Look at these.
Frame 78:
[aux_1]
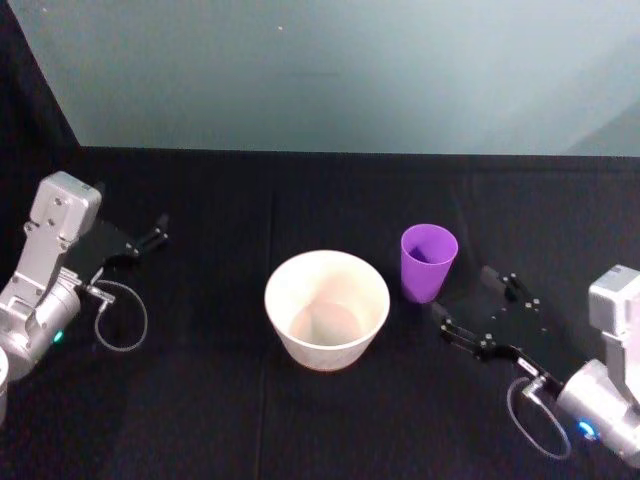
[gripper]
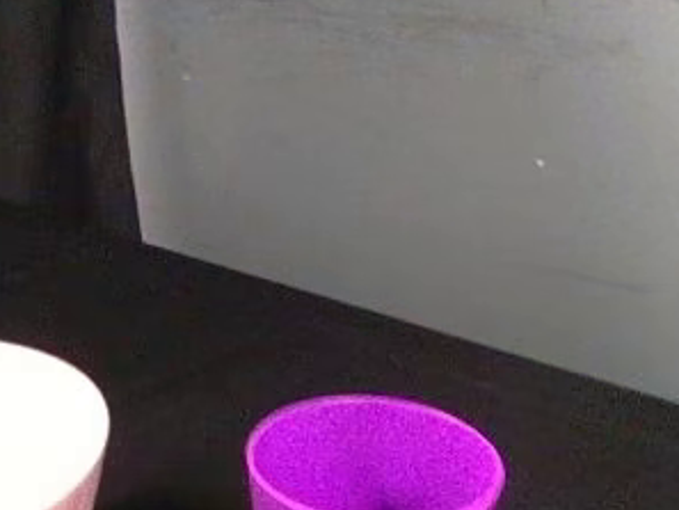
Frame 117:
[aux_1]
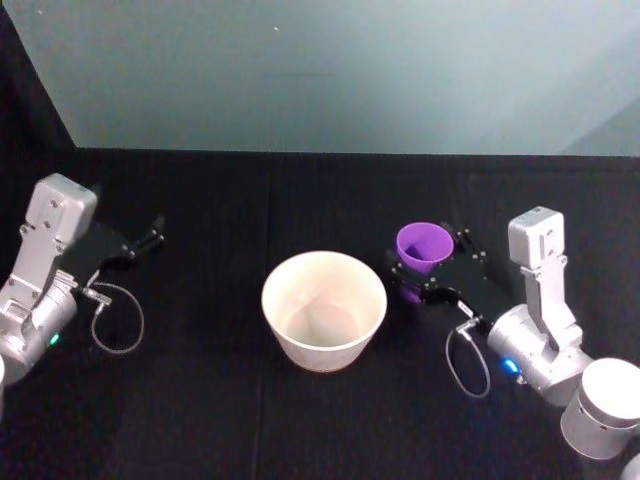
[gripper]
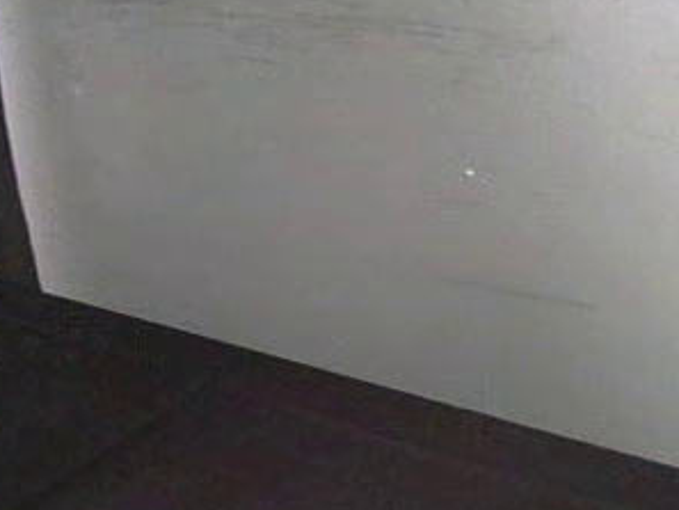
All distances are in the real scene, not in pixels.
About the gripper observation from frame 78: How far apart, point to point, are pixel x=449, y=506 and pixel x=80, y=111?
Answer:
roughly 78.1 centimeters
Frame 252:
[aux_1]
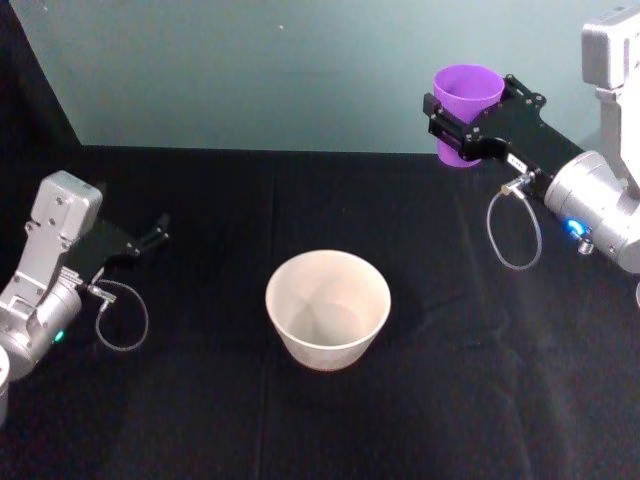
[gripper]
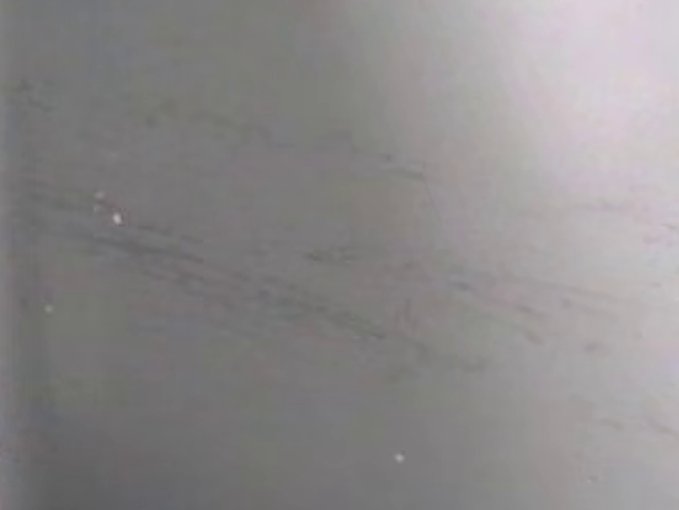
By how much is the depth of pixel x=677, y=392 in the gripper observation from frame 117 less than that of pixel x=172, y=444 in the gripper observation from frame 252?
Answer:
18.9 centimeters
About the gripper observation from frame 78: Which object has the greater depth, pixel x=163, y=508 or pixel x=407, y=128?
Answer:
pixel x=407, y=128
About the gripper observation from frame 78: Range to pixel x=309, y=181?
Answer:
roughly 92.8 centimeters
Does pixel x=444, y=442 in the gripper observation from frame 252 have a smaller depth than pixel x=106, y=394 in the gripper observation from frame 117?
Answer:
no
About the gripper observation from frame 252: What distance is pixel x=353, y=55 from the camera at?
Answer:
roughly 72.5 centimeters
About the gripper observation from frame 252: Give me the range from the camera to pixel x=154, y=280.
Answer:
roughly 85.2 centimeters
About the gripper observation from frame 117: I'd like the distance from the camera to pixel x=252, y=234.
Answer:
roughly 83.4 centimeters
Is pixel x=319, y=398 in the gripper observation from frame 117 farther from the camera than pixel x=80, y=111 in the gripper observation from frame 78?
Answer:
no
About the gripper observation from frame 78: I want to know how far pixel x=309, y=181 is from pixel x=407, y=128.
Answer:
roughly 12.8 centimeters
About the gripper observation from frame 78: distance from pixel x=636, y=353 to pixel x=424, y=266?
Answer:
roughly 21.0 centimeters
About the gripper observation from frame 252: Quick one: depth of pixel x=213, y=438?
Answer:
roughly 84.9 centimeters
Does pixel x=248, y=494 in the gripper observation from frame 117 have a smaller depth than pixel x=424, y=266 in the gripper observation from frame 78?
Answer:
yes
